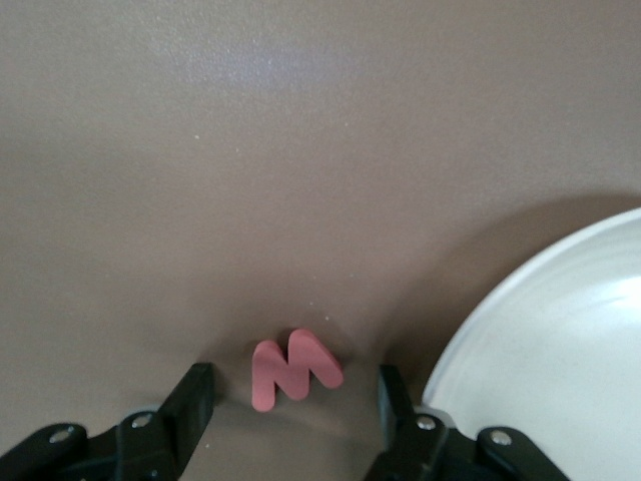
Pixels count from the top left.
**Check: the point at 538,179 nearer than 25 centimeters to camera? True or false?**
True.

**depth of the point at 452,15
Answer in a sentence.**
The depth is 13.7 centimeters.

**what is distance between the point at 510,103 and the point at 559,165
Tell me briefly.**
Around 3.0 centimeters, point to point.

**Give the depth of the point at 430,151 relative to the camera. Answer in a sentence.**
Its depth is about 14.2 centimeters.

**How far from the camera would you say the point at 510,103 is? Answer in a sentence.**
That's 14.1 centimeters.

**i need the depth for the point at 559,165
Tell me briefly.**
Close to 14.5 centimeters.

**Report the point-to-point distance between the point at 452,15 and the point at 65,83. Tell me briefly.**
Looks like 13.9 centimeters.

